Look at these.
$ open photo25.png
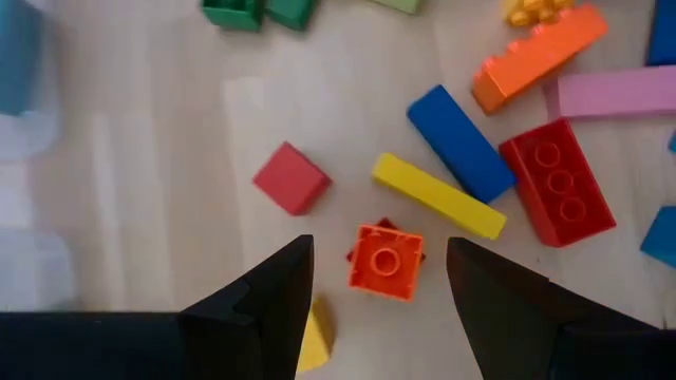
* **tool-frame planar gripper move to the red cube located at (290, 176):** Left by 3.8 centimetres; up by 0.0 centimetres
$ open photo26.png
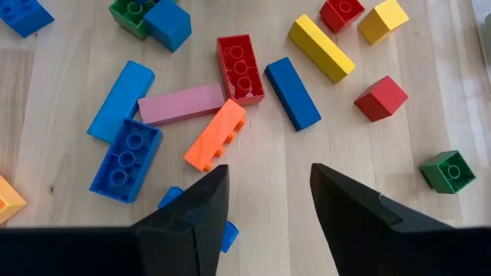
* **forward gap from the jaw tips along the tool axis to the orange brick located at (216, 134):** 9.8 centimetres
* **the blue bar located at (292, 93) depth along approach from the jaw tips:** 14.7 centimetres
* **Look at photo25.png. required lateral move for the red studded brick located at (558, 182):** Right
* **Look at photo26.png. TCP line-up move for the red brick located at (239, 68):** Left by 1.5 centimetres; up by 3.4 centimetres
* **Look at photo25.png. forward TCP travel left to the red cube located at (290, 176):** 8.2 centimetres
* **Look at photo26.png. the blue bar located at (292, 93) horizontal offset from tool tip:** Right by 3.6 centimetres
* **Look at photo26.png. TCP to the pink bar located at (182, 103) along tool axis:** 12.5 centimetres
